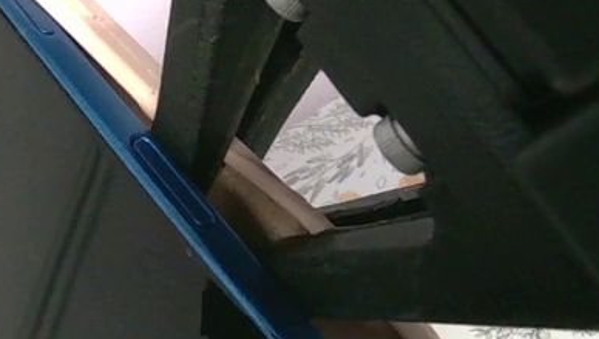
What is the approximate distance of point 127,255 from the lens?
102mm

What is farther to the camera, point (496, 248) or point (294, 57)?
point (294, 57)

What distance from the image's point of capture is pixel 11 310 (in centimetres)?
12.7

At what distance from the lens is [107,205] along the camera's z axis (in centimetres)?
10.1

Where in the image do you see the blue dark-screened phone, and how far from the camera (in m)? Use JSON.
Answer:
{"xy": [45, 253], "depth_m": 0.115}

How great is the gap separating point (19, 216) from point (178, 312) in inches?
1.54

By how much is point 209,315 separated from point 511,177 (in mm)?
50

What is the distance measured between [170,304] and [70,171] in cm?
2.7

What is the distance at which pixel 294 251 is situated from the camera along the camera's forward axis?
0.094 meters

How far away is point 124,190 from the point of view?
98 millimetres

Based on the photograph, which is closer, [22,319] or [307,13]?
[307,13]

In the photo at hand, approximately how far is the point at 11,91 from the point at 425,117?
7.3 cm

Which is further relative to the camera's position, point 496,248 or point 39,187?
point 39,187

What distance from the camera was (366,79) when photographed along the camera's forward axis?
70 mm

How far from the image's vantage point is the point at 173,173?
9.8 centimetres

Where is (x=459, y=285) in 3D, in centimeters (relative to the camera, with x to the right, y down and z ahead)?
(1.6, 1.2, 7.3)

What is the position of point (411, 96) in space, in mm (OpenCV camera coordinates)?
(10, -7, 66)

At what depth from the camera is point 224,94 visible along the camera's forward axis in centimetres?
9.2
